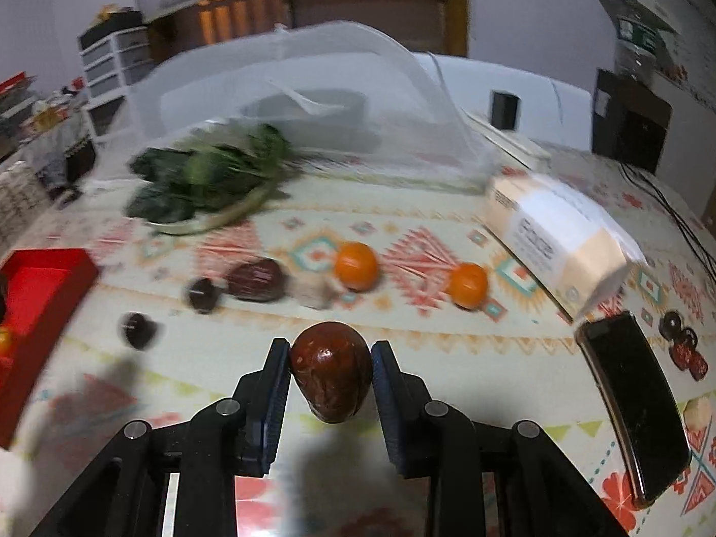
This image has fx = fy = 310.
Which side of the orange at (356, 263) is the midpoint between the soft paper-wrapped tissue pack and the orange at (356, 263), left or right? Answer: Right
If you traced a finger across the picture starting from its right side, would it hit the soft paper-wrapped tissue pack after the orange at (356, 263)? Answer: No
